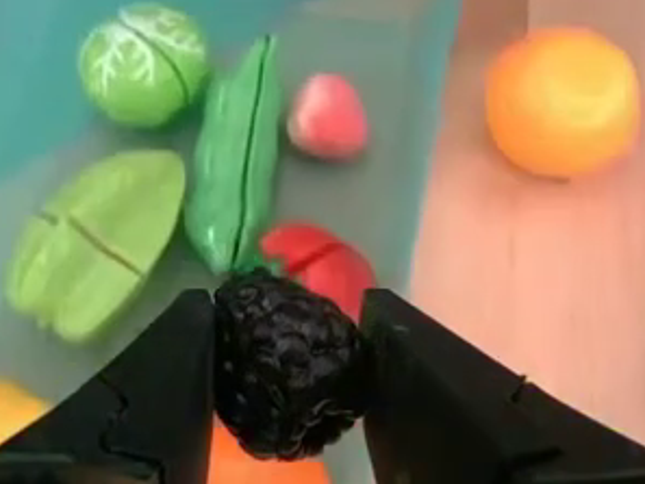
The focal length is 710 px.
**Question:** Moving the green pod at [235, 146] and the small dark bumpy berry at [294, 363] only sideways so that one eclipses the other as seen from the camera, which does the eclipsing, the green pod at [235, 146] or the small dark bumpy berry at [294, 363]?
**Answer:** the small dark bumpy berry

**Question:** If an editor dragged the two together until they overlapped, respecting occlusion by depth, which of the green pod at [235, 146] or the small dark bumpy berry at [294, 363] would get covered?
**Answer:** the green pod

